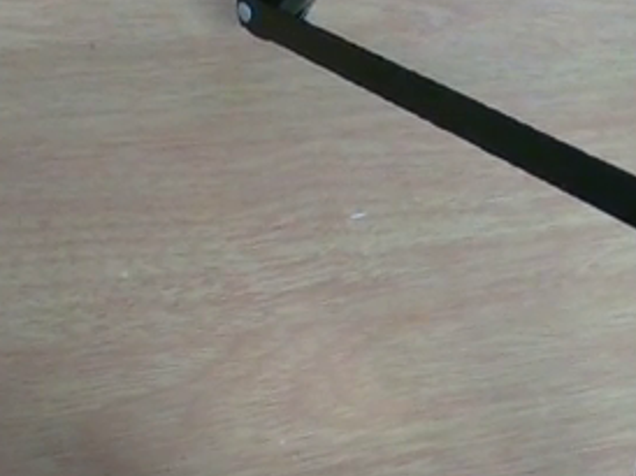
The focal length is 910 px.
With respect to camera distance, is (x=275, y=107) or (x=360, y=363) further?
(x=275, y=107)

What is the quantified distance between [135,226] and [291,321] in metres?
0.056

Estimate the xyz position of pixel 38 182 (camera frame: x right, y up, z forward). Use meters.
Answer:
(-0.085, 0.017, 0.271)

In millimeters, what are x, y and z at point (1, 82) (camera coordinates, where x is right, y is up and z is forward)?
(-98, 48, 279)

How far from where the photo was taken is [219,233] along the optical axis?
28.6 centimetres

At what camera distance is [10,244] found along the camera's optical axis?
0.260 m

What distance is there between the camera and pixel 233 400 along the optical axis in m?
0.267

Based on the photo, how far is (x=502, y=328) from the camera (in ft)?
1.019

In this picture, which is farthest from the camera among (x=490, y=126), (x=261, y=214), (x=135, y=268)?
(x=261, y=214)

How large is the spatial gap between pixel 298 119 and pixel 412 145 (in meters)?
0.042

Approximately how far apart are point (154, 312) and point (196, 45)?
9.6 cm

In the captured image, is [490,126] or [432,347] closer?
[490,126]

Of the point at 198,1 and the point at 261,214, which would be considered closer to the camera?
the point at 261,214

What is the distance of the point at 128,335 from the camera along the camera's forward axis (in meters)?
0.263

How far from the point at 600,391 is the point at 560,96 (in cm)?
11.3

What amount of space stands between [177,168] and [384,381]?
0.308ft

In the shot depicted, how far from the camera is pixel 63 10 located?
11.67 inches

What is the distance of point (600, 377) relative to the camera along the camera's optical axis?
31.7cm

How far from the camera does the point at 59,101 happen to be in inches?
11.17

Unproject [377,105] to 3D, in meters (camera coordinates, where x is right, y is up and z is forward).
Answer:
(0.020, 0.045, 0.327)

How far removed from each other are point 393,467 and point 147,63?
151 mm

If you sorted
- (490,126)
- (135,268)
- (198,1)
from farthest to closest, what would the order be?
(198,1) > (135,268) > (490,126)

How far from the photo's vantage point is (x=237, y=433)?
264mm
